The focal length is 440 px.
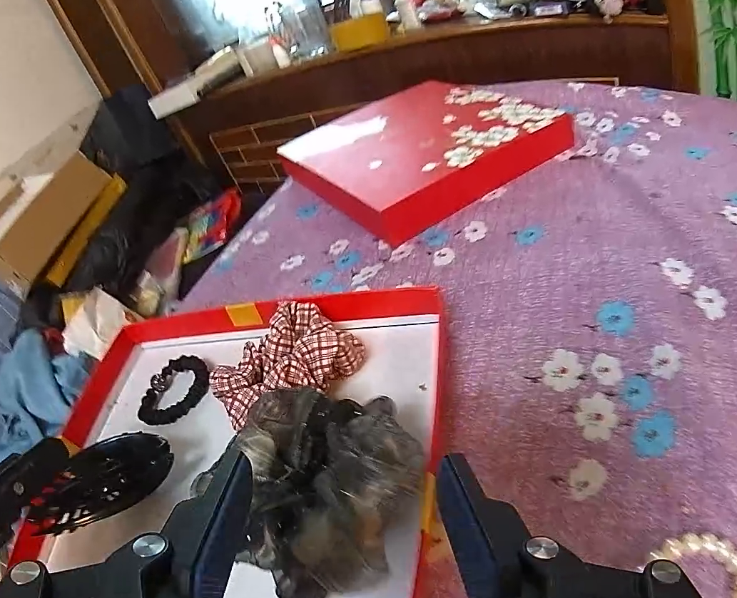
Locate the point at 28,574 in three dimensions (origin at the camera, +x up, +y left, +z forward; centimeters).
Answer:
(-5.0, 6.5, 5.1)

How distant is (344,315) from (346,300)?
12 mm

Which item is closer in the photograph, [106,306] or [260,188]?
[106,306]

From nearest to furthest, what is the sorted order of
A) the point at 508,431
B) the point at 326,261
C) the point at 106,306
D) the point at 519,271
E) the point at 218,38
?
the point at 508,431 → the point at 519,271 → the point at 326,261 → the point at 106,306 → the point at 218,38

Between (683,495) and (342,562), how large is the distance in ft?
0.51

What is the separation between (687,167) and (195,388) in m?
0.46

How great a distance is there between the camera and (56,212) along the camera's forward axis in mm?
808

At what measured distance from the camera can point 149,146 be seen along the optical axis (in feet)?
3.57

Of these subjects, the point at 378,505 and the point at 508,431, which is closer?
the point at 378,505

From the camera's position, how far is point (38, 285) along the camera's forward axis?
0.83 metres

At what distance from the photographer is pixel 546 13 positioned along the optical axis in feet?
1.78

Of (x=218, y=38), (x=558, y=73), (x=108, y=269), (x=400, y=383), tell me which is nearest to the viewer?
(x=400, y=383)

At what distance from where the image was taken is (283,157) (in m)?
0.48

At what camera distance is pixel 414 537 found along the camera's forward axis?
173mm

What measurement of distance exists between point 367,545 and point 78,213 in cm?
102.9

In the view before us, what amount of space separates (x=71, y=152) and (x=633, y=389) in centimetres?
168.5

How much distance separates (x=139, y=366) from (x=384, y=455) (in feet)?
0.85

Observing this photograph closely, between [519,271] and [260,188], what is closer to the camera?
[519,271]

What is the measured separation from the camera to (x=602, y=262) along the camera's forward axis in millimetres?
268

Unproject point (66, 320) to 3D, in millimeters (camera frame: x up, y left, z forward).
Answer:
(-28, 626, 756)

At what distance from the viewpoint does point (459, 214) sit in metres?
0.35

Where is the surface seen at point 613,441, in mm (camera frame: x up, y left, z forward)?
(-65, -121, 181)

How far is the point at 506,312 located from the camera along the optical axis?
0.26 metres
